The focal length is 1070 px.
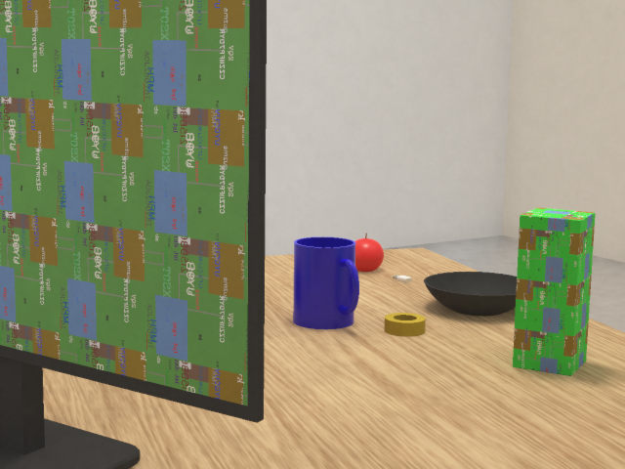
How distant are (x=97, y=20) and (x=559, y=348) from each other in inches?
27.45

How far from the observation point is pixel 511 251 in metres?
5.30

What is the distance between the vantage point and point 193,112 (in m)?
0.79

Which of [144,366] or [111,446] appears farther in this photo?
[111,446]

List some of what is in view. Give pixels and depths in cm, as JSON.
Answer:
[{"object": "mug", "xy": [324, 282], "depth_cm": 144.0}]

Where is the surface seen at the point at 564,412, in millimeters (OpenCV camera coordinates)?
(268, 189, 1133)

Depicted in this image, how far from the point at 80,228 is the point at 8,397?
0.20m

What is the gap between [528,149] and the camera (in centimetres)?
554.0

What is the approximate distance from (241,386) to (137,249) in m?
0.14

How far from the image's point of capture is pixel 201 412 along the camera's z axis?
3.661 ft

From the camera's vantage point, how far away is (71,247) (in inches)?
34.69

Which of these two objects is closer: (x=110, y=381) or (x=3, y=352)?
(x=110, y=381)

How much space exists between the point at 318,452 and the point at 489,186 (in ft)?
15.62

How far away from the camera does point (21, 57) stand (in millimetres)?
884

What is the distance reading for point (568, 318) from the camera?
49.23 inches

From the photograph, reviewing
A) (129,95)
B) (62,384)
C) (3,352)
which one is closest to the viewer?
(129,95)

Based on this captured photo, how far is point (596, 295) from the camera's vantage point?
437.5cm

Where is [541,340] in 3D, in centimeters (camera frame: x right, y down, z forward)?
(27.2, 12.6, 127.0)
